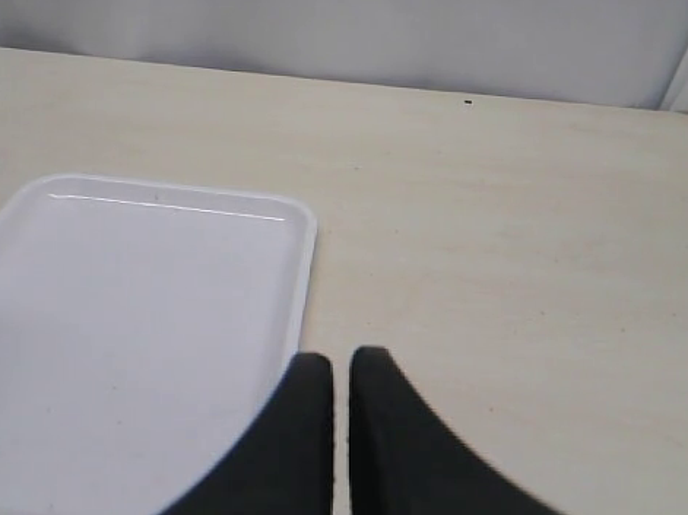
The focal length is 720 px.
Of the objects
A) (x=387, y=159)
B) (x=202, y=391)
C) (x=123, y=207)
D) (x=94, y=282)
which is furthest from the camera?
(x=387, y=159)

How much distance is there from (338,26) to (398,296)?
329mm

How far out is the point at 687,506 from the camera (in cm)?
33.9

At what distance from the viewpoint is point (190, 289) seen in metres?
0.421

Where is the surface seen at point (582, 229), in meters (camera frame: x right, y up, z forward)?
(0.167, 0.020, 0.515)

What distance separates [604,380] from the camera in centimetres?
39.8

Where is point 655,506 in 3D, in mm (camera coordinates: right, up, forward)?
(139, -112, 337)

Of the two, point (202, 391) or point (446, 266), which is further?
point (446, 266)

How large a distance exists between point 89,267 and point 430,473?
0.384 m

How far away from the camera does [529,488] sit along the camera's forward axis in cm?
33.6

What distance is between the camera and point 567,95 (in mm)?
682

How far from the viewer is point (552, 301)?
0.447 meters

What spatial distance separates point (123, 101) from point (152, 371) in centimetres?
32.4

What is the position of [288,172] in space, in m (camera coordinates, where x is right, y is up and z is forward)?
(-0.042, 0.064, 0.540)

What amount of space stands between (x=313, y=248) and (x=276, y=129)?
0.176m

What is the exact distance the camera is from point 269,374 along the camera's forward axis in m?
0.374

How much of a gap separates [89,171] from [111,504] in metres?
0.279

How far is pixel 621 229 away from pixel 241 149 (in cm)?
28.7

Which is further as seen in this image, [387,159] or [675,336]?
[387,159]

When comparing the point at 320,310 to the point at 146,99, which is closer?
the point at 320,310

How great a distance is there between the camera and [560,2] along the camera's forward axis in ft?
2.056

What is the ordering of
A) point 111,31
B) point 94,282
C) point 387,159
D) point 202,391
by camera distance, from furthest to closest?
point 111,31
point 387,159
point 94,282
point 202,391

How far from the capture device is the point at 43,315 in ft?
1.281
